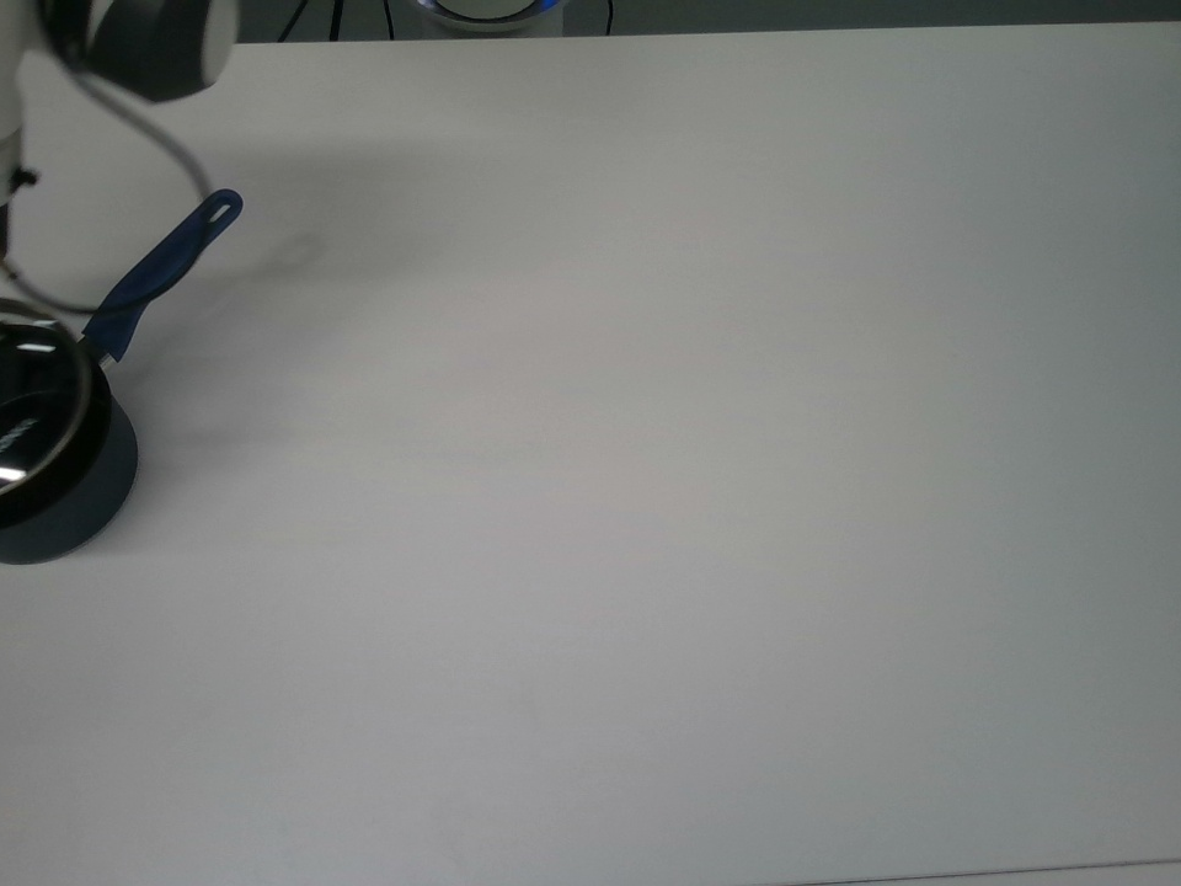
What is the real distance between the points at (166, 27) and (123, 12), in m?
0.02
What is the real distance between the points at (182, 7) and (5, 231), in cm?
17.8
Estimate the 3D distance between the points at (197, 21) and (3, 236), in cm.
18.0
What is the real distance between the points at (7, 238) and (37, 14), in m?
0.14
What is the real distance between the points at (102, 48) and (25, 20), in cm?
4.6
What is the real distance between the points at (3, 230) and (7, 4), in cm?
15.5
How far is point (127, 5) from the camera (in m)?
0.60
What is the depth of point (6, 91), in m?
0.59
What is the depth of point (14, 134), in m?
0.61
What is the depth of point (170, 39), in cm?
60.8
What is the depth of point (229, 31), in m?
0.64
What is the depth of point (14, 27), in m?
0.56
